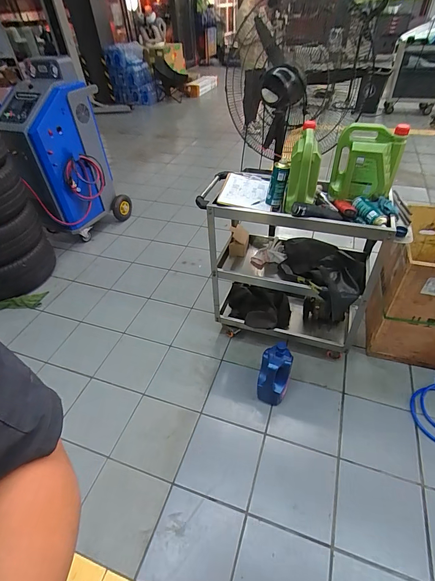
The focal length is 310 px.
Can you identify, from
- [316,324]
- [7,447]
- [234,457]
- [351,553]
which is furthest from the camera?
[316,324]

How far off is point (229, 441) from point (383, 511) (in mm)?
647

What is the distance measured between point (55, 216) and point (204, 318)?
152.3 cm

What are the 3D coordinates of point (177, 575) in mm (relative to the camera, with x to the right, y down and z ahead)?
(-140, 989, 1088)

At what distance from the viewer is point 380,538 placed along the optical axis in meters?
1.152

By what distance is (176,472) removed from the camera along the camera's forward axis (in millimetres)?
1315

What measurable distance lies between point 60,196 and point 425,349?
2564 mm

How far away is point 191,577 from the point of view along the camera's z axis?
1084mm

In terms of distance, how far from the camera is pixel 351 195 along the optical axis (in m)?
1.294

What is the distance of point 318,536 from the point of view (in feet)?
3.781

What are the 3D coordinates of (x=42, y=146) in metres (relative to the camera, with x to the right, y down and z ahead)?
(-1.213, -0.994, 2.172)

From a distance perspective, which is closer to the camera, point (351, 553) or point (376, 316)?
point (351, 553)

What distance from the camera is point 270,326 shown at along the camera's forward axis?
1.635 m

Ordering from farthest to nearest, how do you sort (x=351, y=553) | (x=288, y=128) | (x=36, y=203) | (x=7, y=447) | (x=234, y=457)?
(x=36, y=203) → (x=288, y=128) → (x=234, y=457) → (x=351, y=553) → (x=7, y=447)

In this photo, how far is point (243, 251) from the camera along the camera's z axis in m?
1.638

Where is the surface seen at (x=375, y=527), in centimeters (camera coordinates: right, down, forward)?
(59.3, 88.9, 117.5)

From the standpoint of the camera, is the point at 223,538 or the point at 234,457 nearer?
the point at 223,538

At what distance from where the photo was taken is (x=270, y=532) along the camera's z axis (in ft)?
3.838

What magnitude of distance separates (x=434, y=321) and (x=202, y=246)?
162.1 centimetres

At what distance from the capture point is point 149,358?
69.33 inches

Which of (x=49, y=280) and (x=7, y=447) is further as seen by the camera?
(x=49, y=280)

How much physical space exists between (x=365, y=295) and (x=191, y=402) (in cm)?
94.5

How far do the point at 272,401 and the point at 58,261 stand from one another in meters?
2.107
